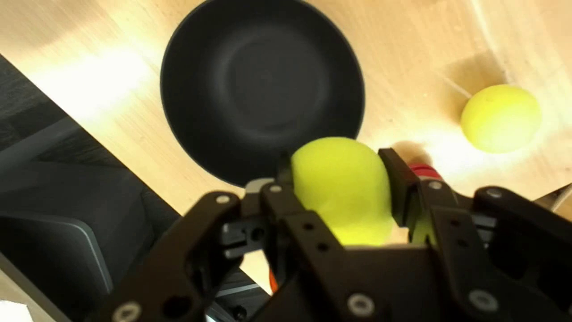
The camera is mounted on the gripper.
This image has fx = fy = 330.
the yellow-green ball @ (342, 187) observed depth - 139 mm
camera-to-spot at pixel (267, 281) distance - 441 mm
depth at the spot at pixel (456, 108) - 313 mm
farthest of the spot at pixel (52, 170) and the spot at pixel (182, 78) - The spot at pixel (52, 170)
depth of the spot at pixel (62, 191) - 1145 mm
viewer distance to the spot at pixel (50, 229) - 1020 mm
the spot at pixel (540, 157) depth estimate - 325 mm
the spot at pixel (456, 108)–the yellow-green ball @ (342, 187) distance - 231 mm
